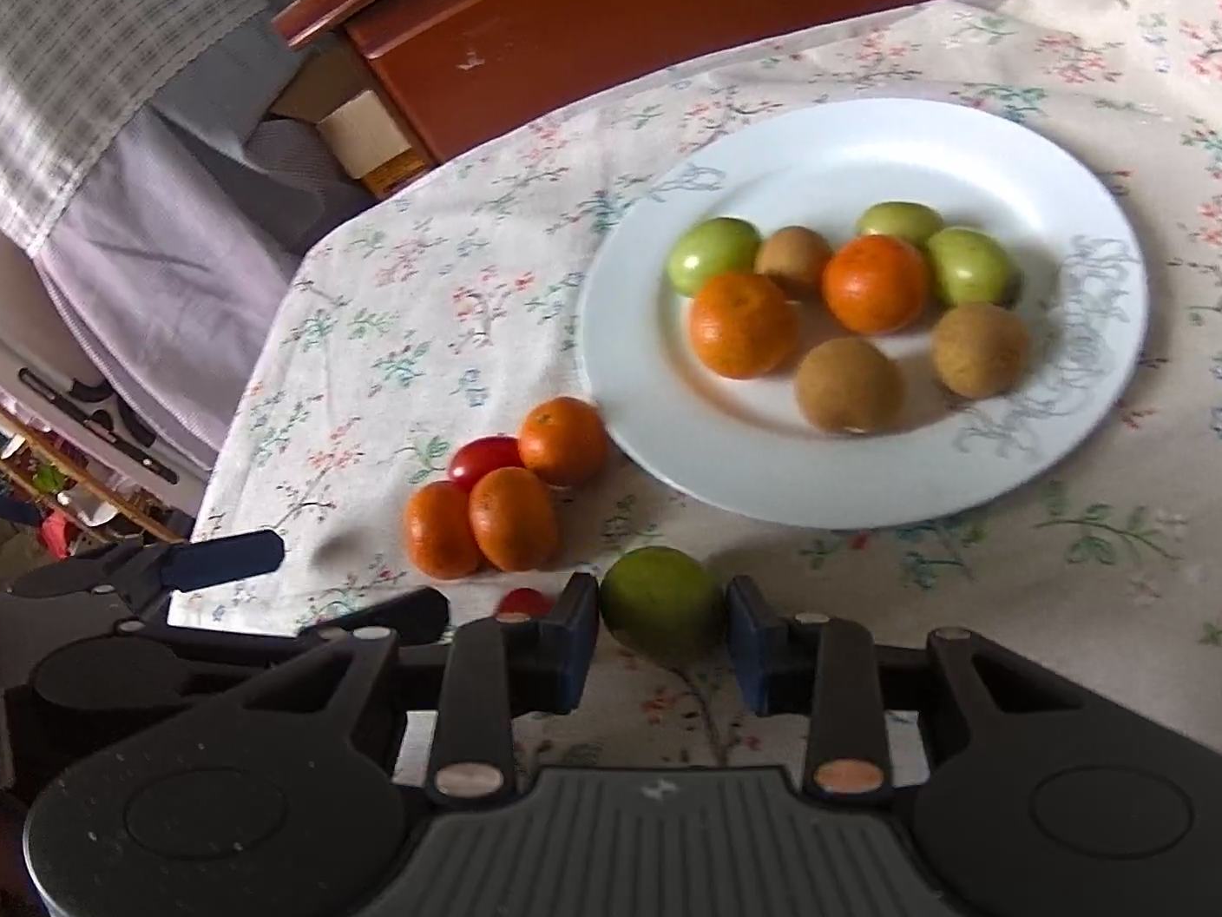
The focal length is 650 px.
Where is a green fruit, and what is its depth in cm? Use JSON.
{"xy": [659, 600], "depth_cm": 13.7}
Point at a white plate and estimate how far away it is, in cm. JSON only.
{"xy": [736, 447], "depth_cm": 19.0}
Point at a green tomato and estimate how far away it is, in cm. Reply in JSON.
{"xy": [972, 267], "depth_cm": 17.2}
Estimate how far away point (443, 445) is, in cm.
25.8
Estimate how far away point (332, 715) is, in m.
0.06
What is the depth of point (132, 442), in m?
0.64
